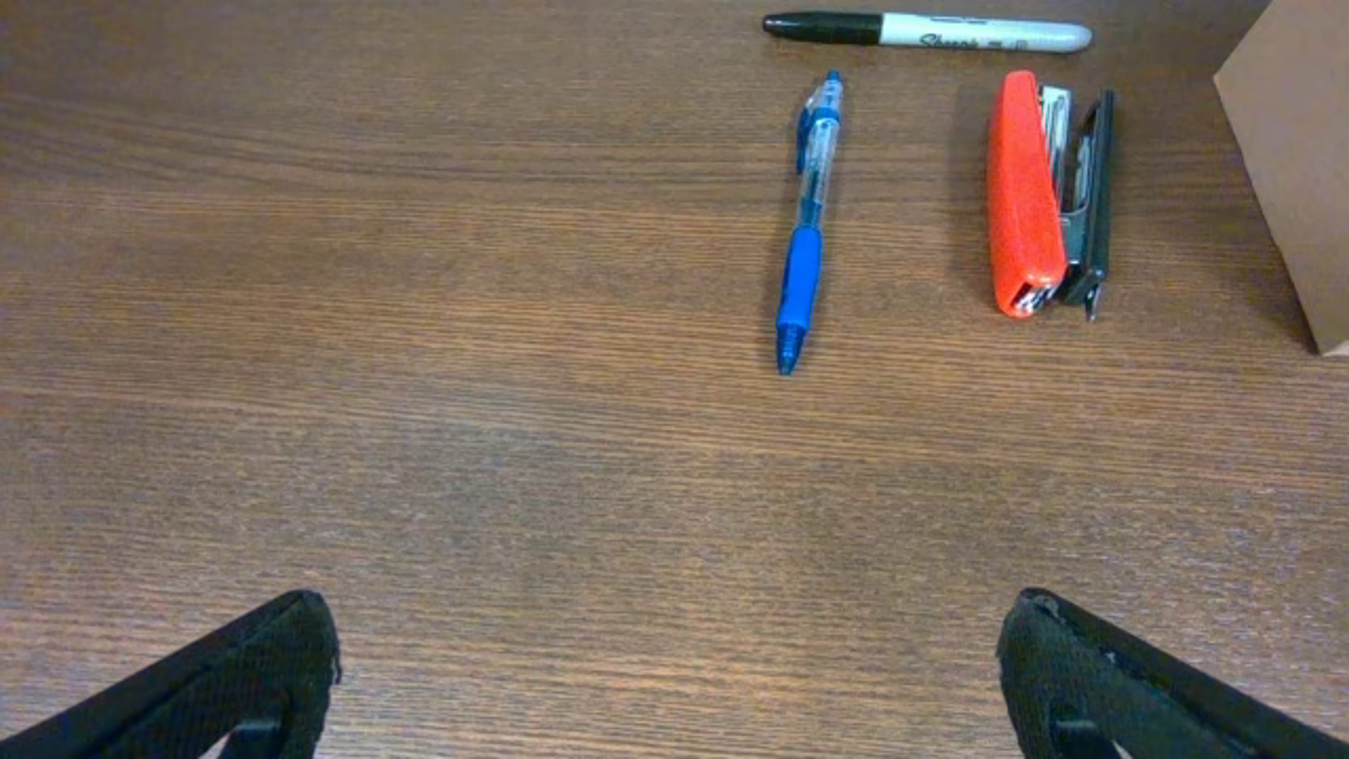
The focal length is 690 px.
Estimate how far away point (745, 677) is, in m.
0.186
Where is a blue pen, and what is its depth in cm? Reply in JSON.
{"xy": [816, 127], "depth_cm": 26.8}
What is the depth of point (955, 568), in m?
0.196
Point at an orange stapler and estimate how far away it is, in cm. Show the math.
Position in the image: (1046, 213)
Edge pixels: (989, 193), (1106, 198)
Apparent size = sqrt((1106 - 989)^2 + (198 - 193)^2) = 117 px
Physical size: about 3.9 cm
Distance = focal length * physical size / apparent size = 690 * 3.9 / 117 = 23.0 cm
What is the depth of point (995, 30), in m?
0.285
